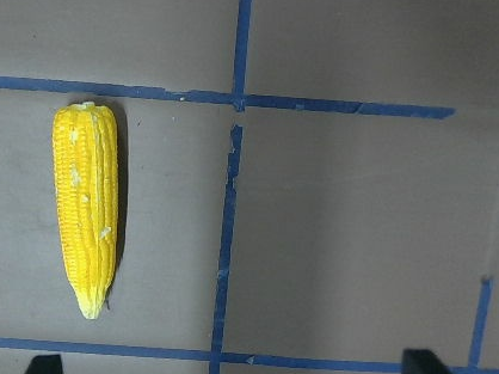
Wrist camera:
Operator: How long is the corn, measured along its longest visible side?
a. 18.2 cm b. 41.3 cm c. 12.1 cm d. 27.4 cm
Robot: a
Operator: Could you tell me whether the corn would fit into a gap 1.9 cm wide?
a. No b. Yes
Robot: a
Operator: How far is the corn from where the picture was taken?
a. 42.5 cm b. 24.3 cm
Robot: a
